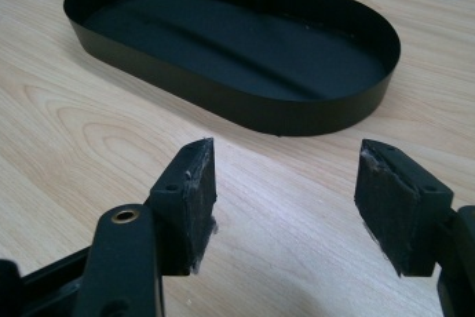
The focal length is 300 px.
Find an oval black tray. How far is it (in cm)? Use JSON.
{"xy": [278, 55], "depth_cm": 25.3}
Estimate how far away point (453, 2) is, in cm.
33.3
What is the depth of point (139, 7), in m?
0.31
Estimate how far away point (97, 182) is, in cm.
17.0
